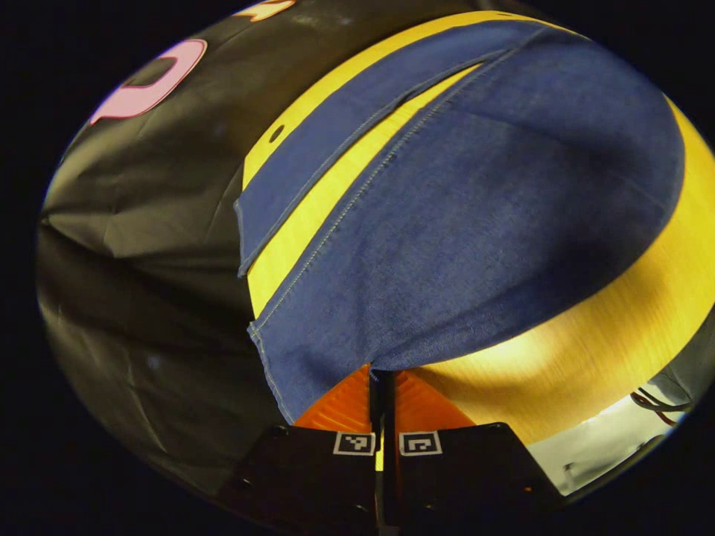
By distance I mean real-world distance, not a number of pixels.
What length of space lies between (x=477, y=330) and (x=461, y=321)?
0.011m

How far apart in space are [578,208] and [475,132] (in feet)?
0.302

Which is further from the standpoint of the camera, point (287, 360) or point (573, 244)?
point (287, 360)

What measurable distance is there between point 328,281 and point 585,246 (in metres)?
0.180

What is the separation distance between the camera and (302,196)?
0.262 m

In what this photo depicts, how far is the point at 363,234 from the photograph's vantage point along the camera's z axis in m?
0.177

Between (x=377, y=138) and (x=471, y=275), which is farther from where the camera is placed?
(x=377, y=138)

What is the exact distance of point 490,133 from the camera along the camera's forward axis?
4.55 inches

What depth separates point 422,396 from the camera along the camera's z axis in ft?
0.299

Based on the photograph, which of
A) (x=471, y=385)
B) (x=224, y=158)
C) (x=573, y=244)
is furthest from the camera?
(x=224, y=158)

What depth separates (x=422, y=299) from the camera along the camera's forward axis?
0.433 ft

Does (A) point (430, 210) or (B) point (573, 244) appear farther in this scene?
(A) point (430, 210)

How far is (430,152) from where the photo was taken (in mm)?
148

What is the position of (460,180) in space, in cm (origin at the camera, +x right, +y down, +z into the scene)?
(6.2, -6.2, 12.9)

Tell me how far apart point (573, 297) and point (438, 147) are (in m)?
0.140

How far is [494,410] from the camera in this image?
0.094m

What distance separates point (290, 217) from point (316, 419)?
24.9 centimetres

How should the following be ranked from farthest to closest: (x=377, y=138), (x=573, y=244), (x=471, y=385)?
(x=377, y=138) → (x=471, y=385) → (x=573, y=244)

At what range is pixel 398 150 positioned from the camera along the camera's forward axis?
0.169 m

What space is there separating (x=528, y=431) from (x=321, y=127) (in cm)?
40.7

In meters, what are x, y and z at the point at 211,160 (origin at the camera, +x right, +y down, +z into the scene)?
(-0.389, -0.312, 0.472)

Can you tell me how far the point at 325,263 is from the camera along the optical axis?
0.666ft

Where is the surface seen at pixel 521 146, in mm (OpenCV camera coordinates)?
(96, -86, 101)
